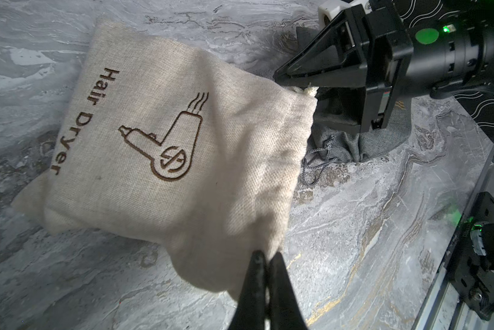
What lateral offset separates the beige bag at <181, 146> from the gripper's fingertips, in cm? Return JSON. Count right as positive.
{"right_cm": -7.7}
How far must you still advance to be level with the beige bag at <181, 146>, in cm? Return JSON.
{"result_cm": 9.5}
